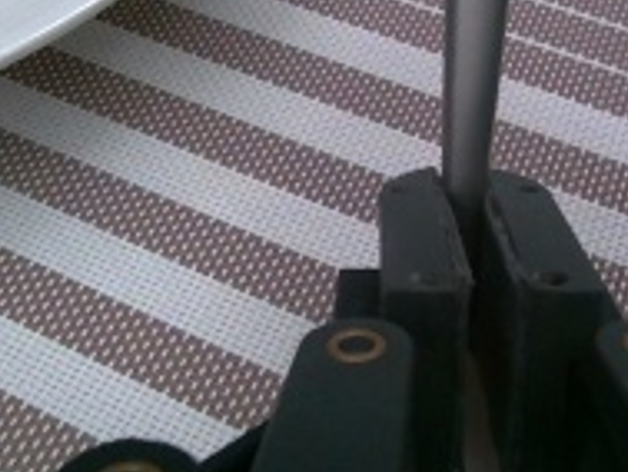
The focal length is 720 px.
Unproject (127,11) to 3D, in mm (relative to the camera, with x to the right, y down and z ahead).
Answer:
(-44, -53, 174)

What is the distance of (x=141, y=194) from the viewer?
0.152 meters

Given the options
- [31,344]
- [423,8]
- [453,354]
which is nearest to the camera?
[453,354]

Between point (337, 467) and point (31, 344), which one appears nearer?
point (337, 467)

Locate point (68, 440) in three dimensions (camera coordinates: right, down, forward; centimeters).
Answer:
(-4.2, 3.5, 13.3)

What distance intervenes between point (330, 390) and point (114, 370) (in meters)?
0.081

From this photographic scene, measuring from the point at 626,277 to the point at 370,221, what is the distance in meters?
0.051

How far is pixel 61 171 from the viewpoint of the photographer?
0.156 meters

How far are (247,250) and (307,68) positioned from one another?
0.046 meters

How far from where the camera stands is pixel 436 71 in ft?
0.519

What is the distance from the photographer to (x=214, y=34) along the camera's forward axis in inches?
6.62

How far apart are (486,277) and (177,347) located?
6.9 centimetres

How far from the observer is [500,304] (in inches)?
3.25

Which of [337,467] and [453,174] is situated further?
[453,174]

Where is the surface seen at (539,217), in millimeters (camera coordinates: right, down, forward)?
(28, -2, 88)

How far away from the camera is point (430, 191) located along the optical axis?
3.78 inches

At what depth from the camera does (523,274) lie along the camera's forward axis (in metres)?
0.076

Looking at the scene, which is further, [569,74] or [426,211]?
[569,74]

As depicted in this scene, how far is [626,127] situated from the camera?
14.7 centimetres

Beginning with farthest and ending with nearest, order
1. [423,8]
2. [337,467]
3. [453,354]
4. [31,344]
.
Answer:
[423,8], [31,344], [453,354], [337,467]

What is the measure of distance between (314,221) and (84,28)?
7.5cm

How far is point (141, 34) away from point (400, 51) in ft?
0.198

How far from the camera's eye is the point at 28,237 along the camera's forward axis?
151 millimetres
